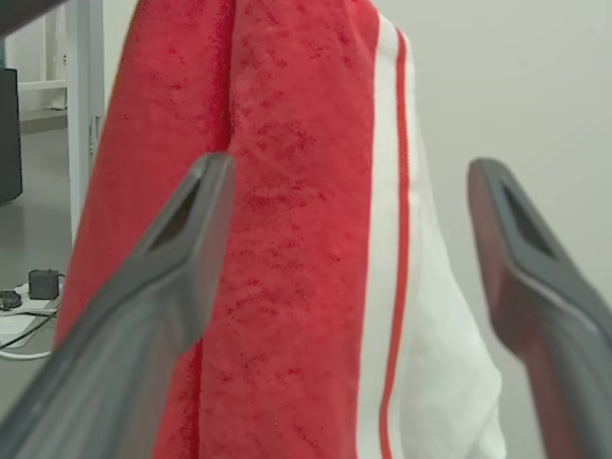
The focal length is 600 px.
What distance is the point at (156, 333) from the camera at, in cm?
7.7
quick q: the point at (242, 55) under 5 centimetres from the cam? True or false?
false
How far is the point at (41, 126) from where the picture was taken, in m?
3.187
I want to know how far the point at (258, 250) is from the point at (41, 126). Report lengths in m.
3.405
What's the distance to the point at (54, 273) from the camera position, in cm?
143.1
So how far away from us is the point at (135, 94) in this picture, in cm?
12.7
